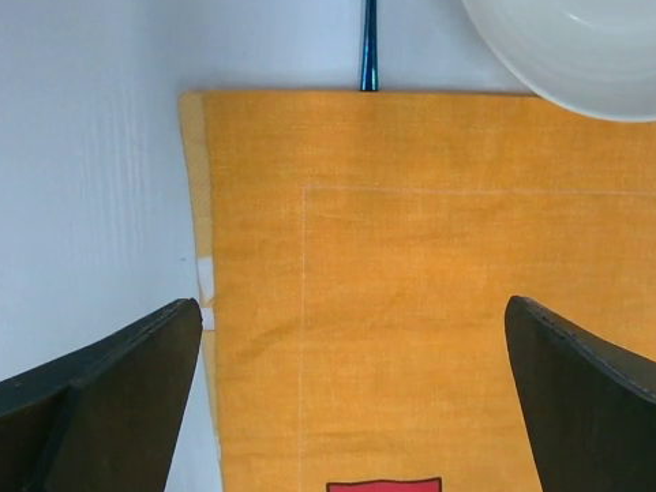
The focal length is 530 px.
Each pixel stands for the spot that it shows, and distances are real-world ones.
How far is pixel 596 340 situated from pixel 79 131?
0.784 feet

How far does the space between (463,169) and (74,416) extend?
223mm

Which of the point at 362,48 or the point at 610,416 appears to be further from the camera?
the point at 362,48

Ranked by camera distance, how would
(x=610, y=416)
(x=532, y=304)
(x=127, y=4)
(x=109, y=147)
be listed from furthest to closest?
(x=109, y=147), (x=127, y=4), (x=532, y=304), (x=610, y=416)

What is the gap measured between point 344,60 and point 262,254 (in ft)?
0.345

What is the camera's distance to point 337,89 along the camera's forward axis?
253mm

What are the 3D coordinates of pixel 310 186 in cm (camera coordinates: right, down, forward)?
(-0.9, -3.0, 26.9)

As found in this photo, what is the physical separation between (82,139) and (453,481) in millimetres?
296

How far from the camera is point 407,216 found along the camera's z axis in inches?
10.88

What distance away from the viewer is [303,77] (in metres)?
0.250

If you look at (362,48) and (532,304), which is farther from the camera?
(362,48)

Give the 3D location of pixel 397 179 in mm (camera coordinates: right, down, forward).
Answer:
(35, -34, 269)

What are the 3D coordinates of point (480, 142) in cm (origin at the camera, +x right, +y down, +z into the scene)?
(7.6, -5.2, 26.3)

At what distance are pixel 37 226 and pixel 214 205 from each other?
90 millimetres

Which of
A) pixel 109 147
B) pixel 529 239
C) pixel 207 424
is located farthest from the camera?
pixel 207 424

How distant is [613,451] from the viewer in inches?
3.39

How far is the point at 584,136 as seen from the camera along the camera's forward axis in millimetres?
265

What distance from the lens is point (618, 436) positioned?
0.277 ft

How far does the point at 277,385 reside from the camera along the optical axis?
308 mm

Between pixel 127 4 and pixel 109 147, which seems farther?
pixel 109 147

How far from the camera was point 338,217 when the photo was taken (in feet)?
0.903

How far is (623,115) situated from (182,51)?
20.6 centimetres

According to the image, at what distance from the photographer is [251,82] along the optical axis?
0.251 meters
